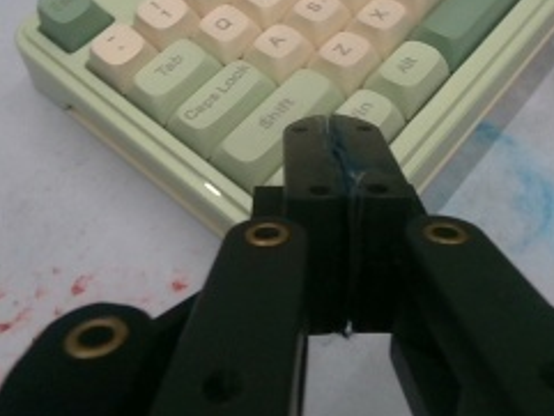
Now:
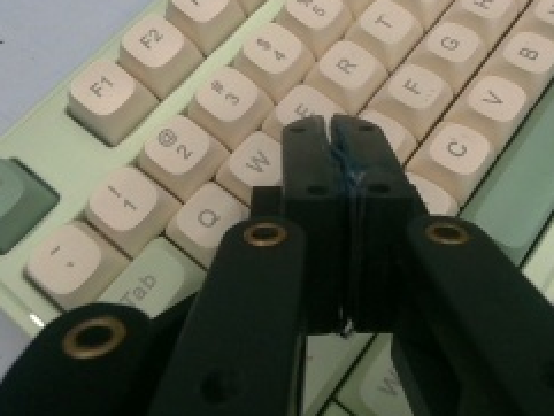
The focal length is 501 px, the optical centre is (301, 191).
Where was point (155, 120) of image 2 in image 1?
out of view
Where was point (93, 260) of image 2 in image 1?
[137, 46]
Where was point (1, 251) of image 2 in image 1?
[70, 52]
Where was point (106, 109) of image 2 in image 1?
out of view
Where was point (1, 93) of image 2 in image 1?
out of view
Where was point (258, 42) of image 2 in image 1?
out of view
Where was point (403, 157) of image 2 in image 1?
out of view
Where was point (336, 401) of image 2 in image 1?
hidden
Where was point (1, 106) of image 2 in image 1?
out of view
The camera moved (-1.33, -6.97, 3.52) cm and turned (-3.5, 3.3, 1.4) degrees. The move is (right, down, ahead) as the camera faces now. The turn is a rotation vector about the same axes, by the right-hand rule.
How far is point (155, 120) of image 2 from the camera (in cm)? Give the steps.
Match in image 1: out of view, so can't triangulate
Estimated depth ~ 13.6 cm
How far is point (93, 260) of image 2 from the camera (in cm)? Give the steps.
Match in image 1: (137, 46)
Lens distortion: small
Corrected for the turn = (137, 46) rotated by (3.5, -3.3, -1.4) degrees = (97, 13)
Disparity in y = 13 - 260 = -247 px
Pixels from centre = 13 - 191 = -178 px
Depth = (focal length * move down - pixels from centre * move ahead) / disparity = (501 * (-6.97) - (-178) * 3.52) / (-247) = (-3491.97 - (-626.56)) / (-247) = -2865.41 / (-247) = 11.6 cm
